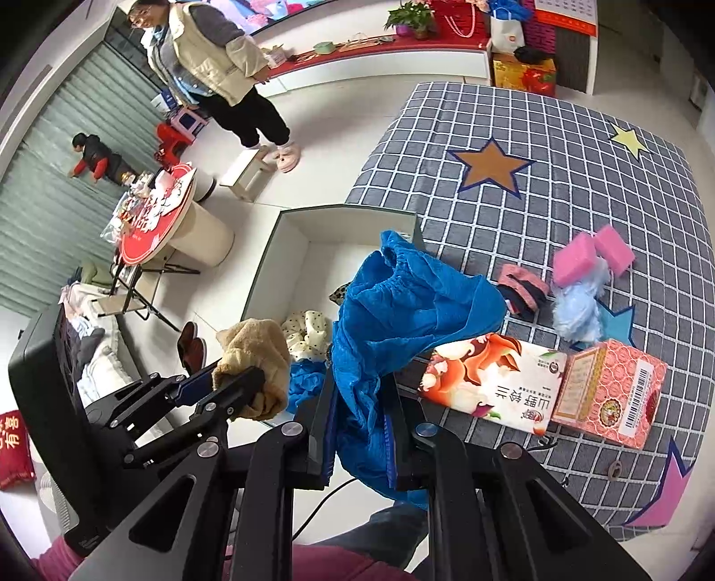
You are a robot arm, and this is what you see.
Input: Less than 20 centimetres between the lens and the printed tissue pack at x=492, y=380? (Y/N)
Output: N
Input: the depth at the tan cloth at x=255, y=353? In centimetres, please. A rough figure will do.
Output: 18
Input: What is the distance between the camera and the pink-and-black sock at x=521, y=284? In centimetres, please. A rough figure will do.
Output: 29
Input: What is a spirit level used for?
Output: A spirit level is used to check whether a surface is perfectly horizontal or vertical.
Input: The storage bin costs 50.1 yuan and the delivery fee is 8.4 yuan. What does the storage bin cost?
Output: 50.1 yuan
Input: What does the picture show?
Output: Black grippers hold a tan cloth and a blue cloth near an open box and a checked table with various items, while two people are in the room behind.
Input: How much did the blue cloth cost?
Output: I can't tell the blue cloth's price from the photo.
Input: So which is further, the checked table cover at x=559, y=188 or the blue cloth at x=402, y=309?
Output: checked table cover
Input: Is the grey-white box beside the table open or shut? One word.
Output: Open
